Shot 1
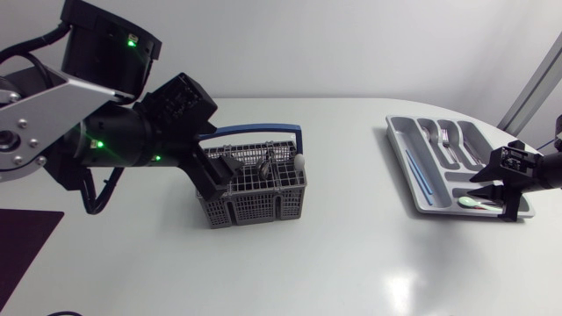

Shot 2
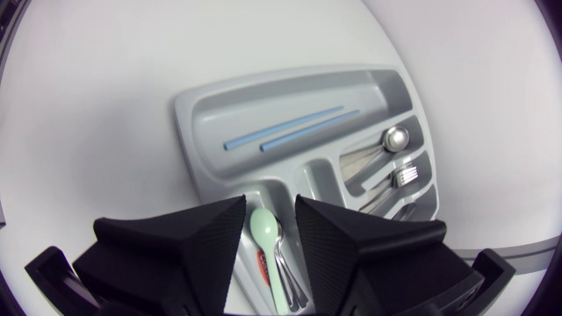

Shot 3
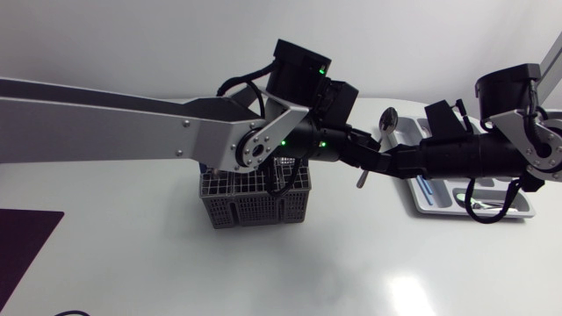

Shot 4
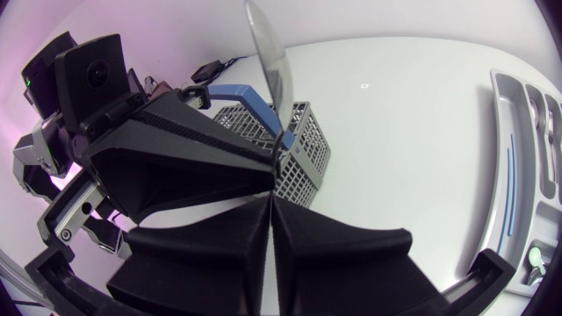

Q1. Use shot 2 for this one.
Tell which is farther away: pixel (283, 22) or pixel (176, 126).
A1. Comparing pixel (283, 22) with pixel (176, 126), the object at greater depth is pixel (283, 22).

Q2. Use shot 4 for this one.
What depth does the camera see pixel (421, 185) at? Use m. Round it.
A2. Pixel (421, 185) lies at roughly 0.23 m from the camera.

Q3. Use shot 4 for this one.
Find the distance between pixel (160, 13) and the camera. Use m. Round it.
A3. Seen from the camera, pixel (160, 13) lies at a depth of 0.67 m.

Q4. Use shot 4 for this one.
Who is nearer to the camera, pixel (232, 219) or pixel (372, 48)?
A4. Of the two, pixel (232, 219) and pixel (372, 48), the one nearest the camera is pixel (232, 219).

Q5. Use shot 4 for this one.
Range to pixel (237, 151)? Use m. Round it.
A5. Looking through the camera, pixel (237, 151) is about 0.11 m away.

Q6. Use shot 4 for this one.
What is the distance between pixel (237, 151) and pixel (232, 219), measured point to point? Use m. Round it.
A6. Measured point to point, pixel (237, 151) and pixel (232, 219) are 0.05 m apart.

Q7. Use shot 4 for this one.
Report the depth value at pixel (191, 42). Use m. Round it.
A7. Measured from the camera, pixel (191, 42) is 0.78 m away.

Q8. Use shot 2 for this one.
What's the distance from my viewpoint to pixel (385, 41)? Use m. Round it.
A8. The distance from the camera to pixel (385, 41) comes out to 0.42 m.

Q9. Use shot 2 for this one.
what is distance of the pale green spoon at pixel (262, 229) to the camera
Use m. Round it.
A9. The pale green spoon at pixel (262, 229) lies at roughly 0.17 m from the camera.

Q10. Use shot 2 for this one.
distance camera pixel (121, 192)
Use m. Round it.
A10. The range from the camera to pixel (121, 192) is 0.14 m.

